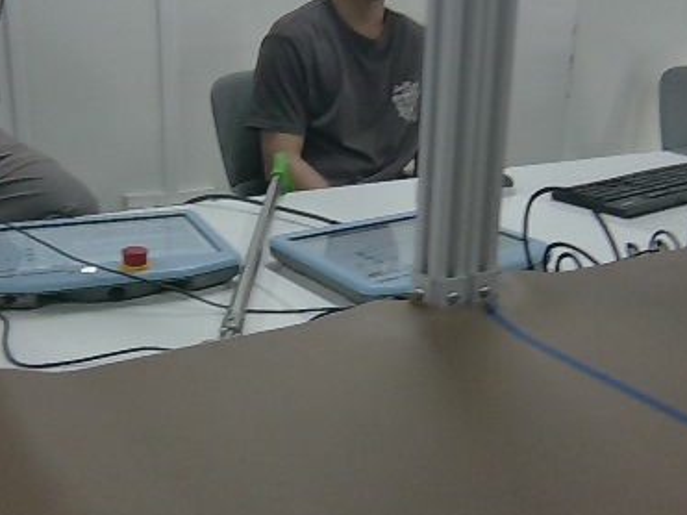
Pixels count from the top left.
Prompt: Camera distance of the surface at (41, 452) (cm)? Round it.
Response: 42 centimeters.

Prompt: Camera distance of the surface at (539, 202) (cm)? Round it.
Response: 109 centimeters.

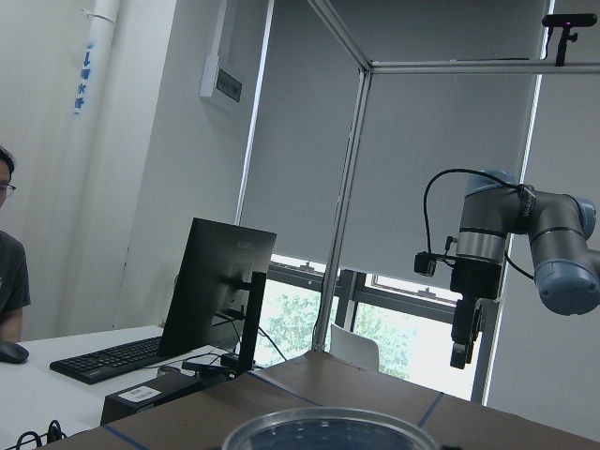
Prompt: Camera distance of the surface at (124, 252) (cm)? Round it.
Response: 220 centimeters.

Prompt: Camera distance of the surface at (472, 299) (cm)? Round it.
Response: 66 centimeters.

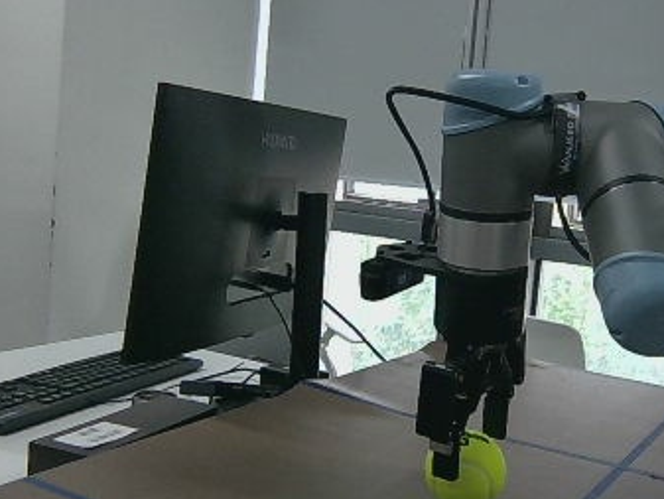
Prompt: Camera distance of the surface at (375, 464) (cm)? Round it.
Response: 87 centimeters.

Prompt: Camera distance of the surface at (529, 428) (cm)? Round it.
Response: 101 centimeters.

